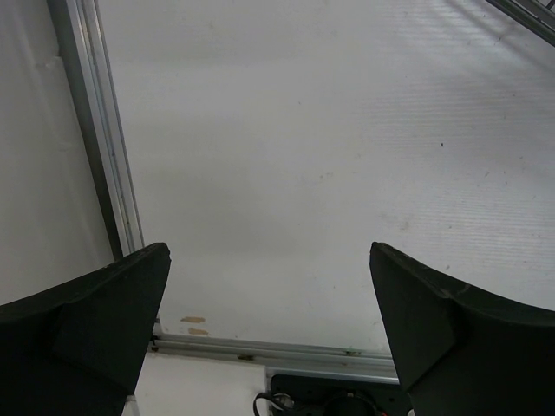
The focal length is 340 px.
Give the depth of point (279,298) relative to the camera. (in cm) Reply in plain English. 38.2 cm or so.
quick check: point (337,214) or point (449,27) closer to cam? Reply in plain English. The closer one is point (449,27).
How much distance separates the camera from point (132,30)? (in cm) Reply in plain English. Roughly 29.9 cm from the viewpoint.
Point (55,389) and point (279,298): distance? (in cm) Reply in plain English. Estimated: 31.5 cm.
